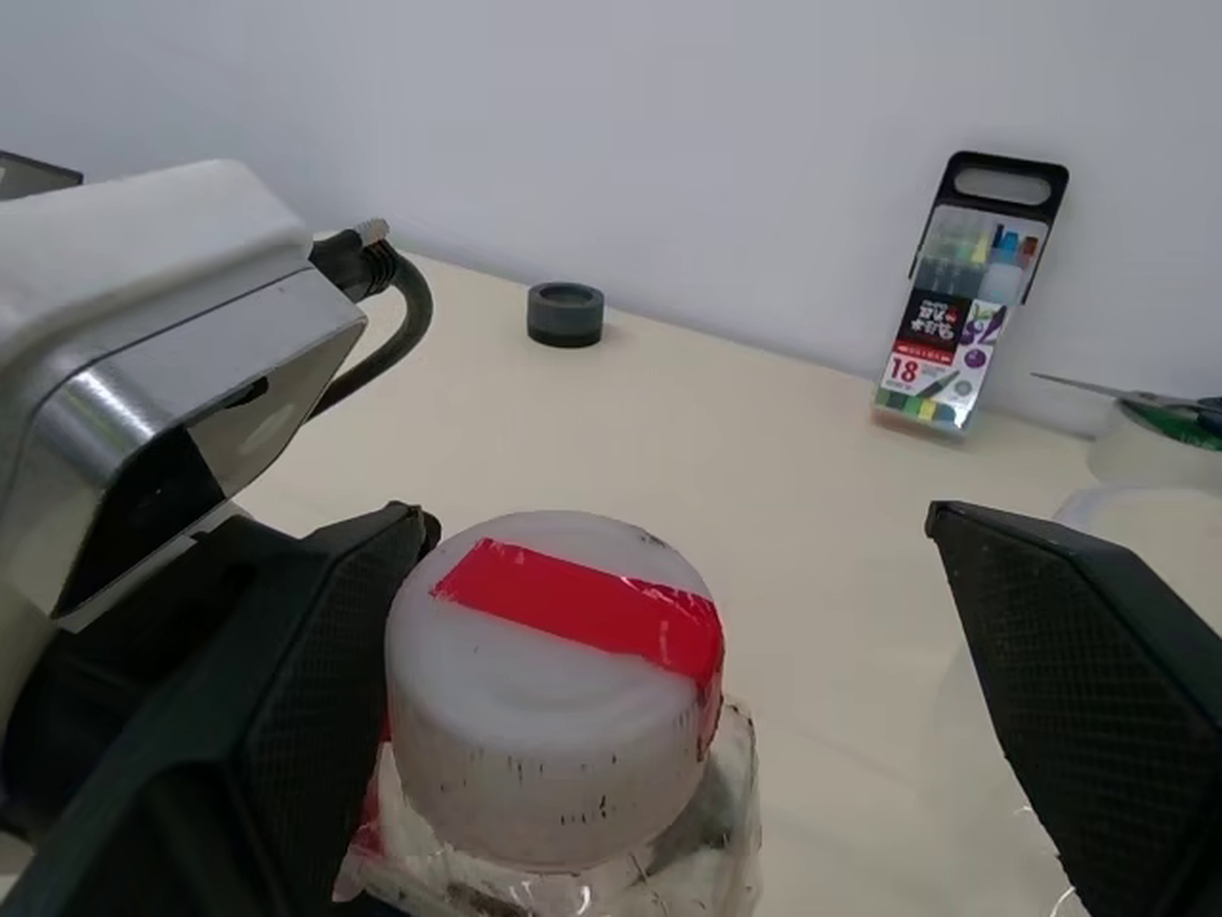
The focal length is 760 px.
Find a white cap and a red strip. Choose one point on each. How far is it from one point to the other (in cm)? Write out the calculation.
White cap: at (548, 749), depth ≈ 7.4 cm
Red strip: at (625, 616), depth ≈ 8.2 cm
Offset across the image ≈ 1.4 cm
Depth offset = 8.2 − 7.4 = 0.8 cm
Total distance = √(offset across the image² + depth offset²) = √(1.4² + 0.8²) = 1.6 cm
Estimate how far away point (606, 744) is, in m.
0.075
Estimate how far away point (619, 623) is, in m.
0.081
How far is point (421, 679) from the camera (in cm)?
7.7
